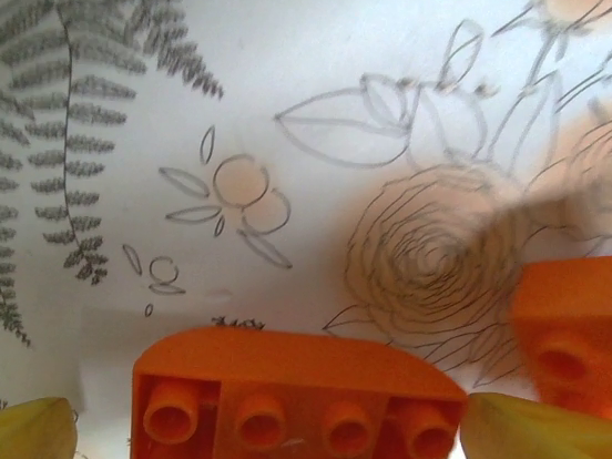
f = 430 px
How far would the fingers have to move in a straight line to touch the red-orange lego? No need to be exact. ~1 centimetre
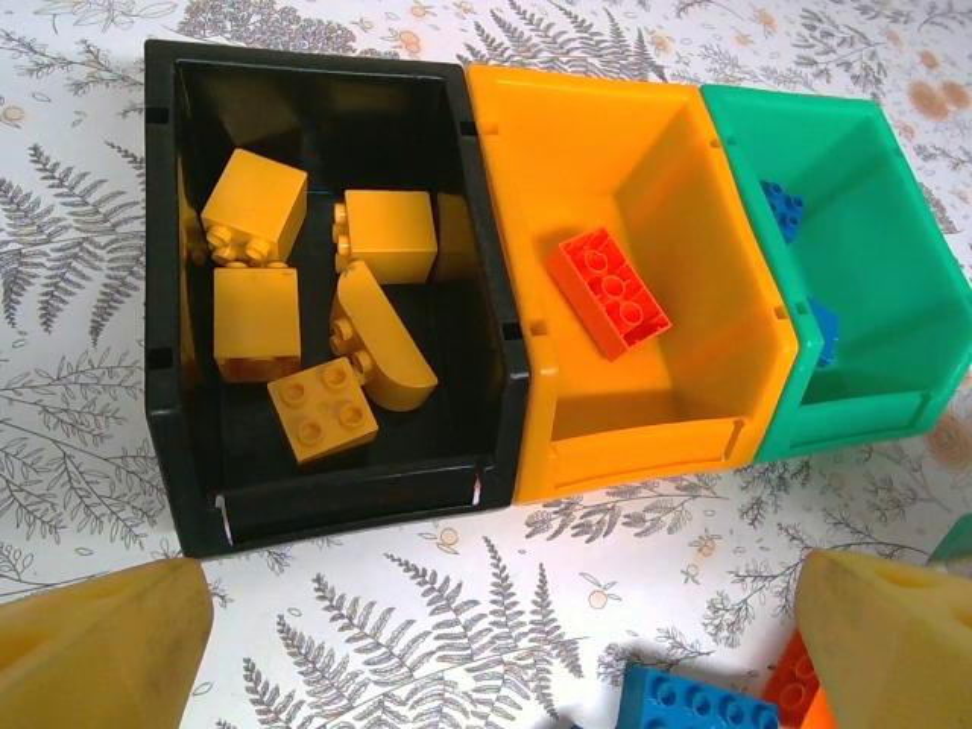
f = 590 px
How far would the fingers have to move in a straight line to touch the yellow-orange bin at pixel column 669, row 441? No need to be exact. ~18 centimetres
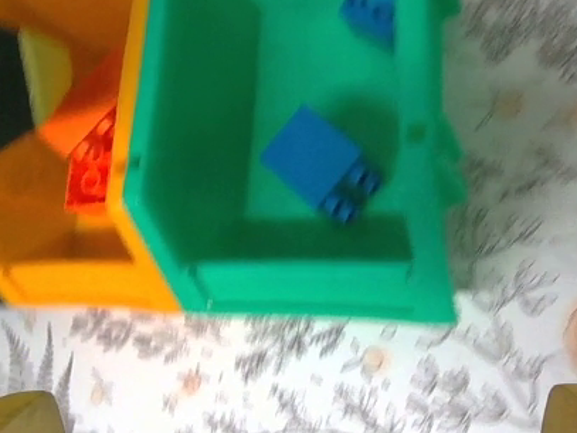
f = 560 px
How far would the fingers have to move in a straight line to touch the green bin at pixel column 306, row 290? No need to be exact. ~12 centimetres
